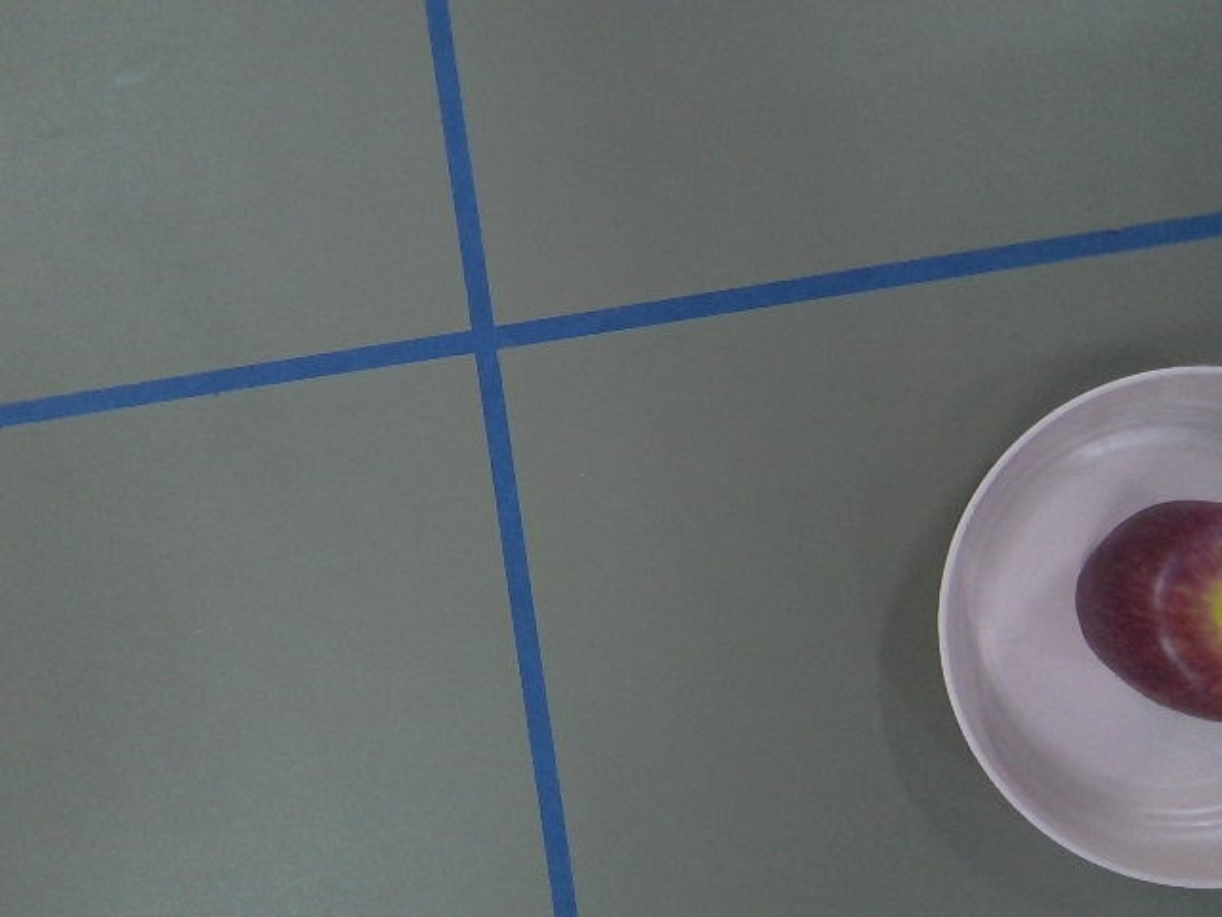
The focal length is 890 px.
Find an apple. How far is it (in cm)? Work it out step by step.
Position in the image: (1148, 597)
Opposite edges: (1148, 507), (1148, 696)
Apparent span = 696 − 507 = 189 px
Physical span ≈ 6.9 cm
Depth = focal length × physical span / apparent span = 890 × 6.9 / 189 = 32.5 cm
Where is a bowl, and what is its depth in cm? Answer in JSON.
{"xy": [1104, 768], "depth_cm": 36.0}
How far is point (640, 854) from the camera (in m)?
0.384
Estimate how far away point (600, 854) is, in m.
0.385
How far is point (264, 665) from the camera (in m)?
0.397
